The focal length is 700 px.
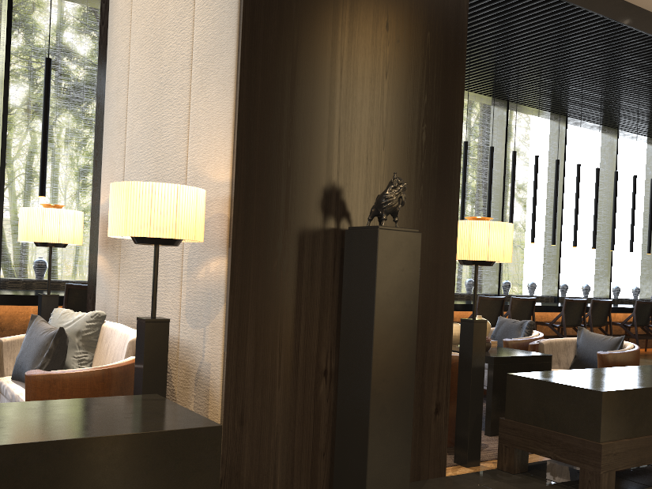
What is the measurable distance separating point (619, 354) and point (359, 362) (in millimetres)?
2677

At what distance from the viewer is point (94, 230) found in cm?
459

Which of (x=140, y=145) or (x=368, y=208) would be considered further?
(x=140, y=145)

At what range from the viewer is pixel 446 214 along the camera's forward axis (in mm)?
3517

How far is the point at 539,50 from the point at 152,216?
24.5 ft

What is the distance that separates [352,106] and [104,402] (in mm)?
1671

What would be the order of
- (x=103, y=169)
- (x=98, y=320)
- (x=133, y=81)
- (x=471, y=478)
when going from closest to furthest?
(x=471, y=478)
(x=98, y=320)
(x=133, y=81)
(x=103, y=169)

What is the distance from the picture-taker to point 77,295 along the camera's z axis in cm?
575

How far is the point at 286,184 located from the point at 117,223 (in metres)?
0.73

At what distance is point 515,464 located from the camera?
3.60 m

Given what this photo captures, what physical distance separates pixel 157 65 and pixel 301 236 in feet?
4.64

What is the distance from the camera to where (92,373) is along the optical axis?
2.86 metres

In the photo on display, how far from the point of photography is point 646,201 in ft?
45.2

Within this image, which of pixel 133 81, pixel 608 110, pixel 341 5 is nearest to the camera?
pixel 341 5

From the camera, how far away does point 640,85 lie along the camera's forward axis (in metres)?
10.3

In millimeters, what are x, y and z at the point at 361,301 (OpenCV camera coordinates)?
(151, 243, 2970)

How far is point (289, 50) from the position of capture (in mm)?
3014

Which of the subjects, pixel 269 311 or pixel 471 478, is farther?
pixel 471 478

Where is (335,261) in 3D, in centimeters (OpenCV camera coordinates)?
(4, 8, 314)

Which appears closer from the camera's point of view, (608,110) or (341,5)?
(341,5)

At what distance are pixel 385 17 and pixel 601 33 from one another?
19.5 feet

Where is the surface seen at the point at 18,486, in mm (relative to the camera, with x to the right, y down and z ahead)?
(-812, 638, 1817)

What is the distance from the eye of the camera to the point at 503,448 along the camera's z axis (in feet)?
12.0
